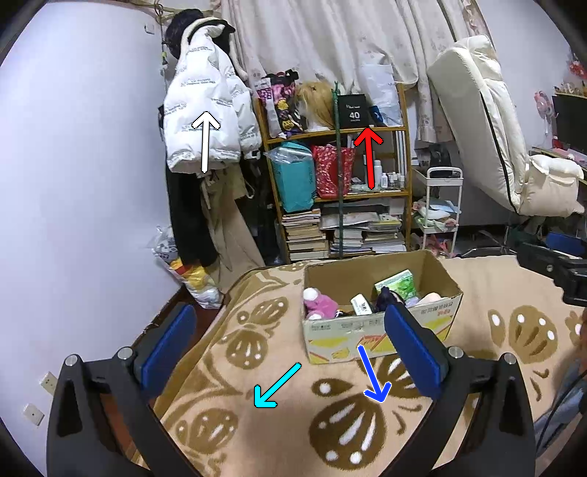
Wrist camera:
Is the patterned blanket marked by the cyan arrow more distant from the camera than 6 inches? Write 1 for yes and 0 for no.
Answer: 1
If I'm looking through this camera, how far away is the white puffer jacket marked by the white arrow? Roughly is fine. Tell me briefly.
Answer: I'd say 26 inches.
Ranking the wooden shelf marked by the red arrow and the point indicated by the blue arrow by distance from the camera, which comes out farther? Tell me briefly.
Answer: Farther: the wooden shelf marked by the red arrow
